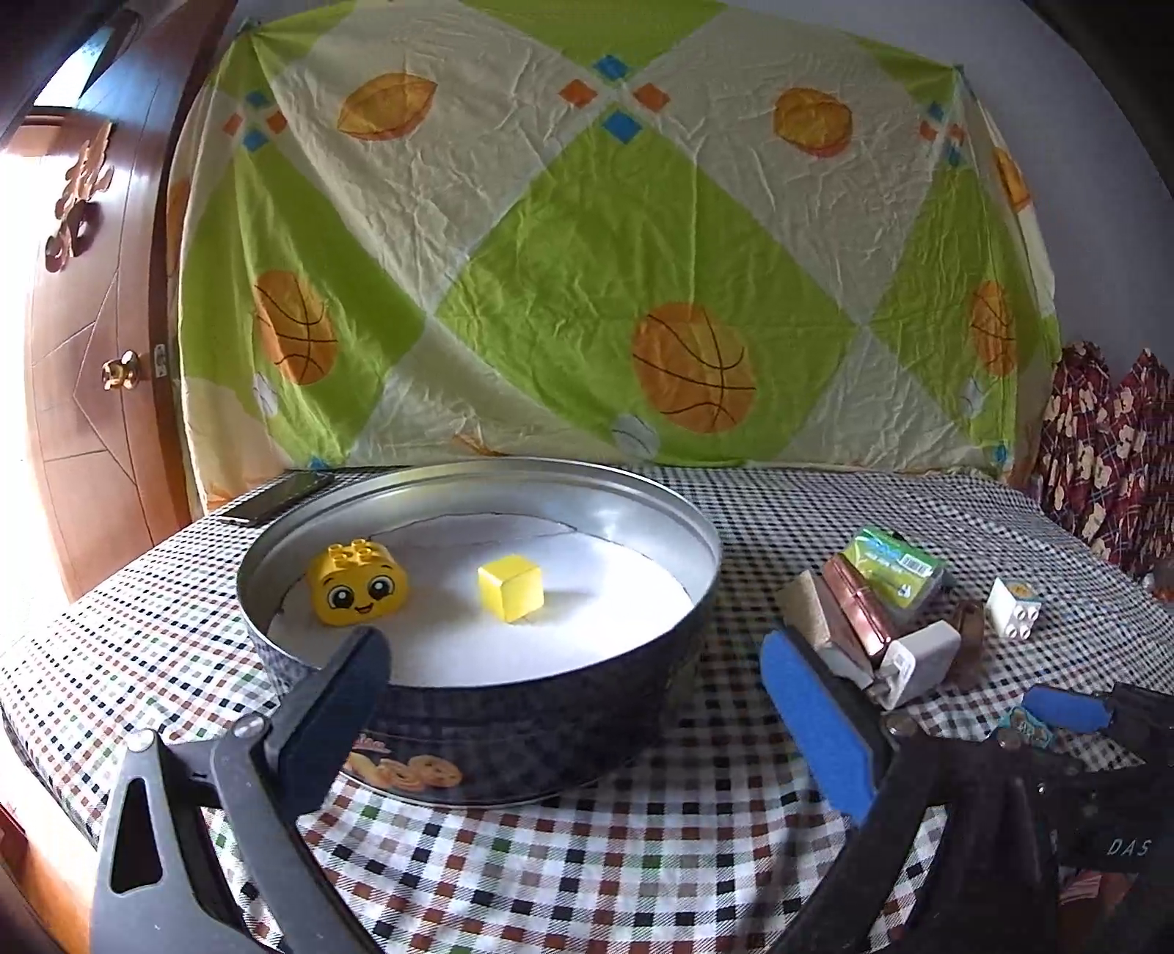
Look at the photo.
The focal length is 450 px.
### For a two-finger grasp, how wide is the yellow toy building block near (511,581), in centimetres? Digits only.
4

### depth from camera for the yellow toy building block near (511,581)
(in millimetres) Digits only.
252

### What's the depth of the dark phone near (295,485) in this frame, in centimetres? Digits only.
49

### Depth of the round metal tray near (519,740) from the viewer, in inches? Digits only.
5

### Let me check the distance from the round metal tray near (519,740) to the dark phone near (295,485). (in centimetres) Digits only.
50

